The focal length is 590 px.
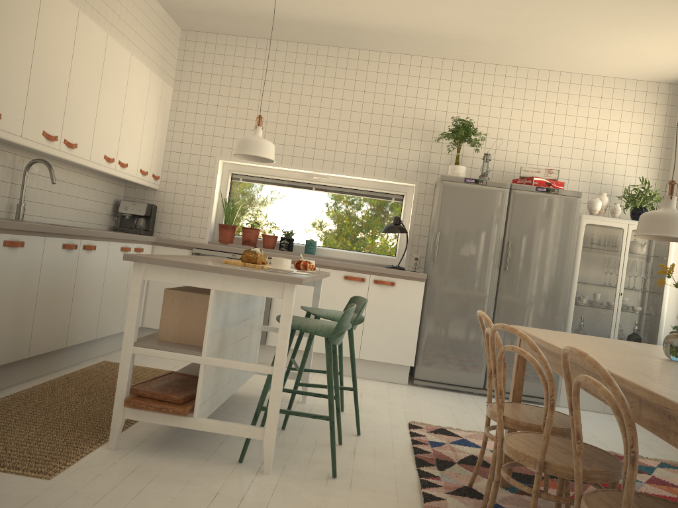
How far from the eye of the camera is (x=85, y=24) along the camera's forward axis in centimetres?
387

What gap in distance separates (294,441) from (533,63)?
393 centimetres

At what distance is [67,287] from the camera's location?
366 cm

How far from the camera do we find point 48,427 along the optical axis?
2.72 m

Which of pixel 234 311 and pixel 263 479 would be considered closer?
pixel 263 479

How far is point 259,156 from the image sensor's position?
3086mm

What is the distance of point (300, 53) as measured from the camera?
5.45 m

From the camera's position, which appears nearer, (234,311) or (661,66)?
(234,311)

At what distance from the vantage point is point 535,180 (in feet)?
15.8

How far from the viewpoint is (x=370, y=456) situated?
9.71ft

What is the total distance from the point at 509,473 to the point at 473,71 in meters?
3.76

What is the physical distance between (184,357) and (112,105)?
2587mm

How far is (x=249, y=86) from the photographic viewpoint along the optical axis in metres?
5.48

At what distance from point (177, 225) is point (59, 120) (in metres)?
1.88

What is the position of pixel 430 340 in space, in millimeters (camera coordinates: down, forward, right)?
(742, 4803, 750)

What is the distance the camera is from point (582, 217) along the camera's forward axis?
480 cm

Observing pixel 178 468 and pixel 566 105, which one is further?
pixel 566 105

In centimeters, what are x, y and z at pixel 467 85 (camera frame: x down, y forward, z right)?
(-149, 534, 117)

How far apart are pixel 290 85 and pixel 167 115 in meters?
1.17

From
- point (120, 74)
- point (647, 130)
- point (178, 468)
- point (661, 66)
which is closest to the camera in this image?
point (178, 468)

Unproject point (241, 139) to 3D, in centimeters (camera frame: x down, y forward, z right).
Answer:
(-58, 312, -52)

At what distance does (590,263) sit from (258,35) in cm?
355

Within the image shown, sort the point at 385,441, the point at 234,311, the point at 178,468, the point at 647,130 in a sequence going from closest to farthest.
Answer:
the point at 178,468 < the point at 234,311 < the point at 385,441 < the point at 647,130
